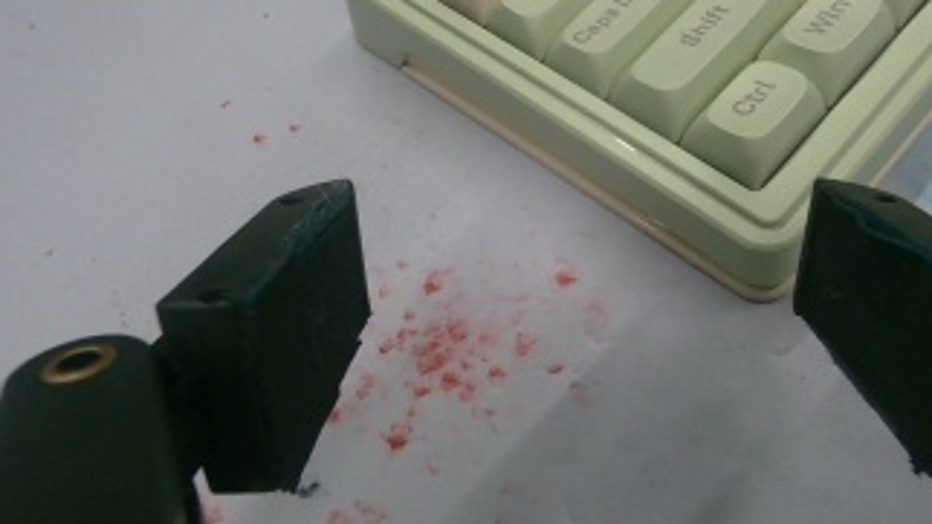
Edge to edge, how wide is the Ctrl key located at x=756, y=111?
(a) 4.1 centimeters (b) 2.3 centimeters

b

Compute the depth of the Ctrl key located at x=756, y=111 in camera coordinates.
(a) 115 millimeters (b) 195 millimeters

a

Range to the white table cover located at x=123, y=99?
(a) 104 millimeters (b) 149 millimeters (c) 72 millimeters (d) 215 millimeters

d

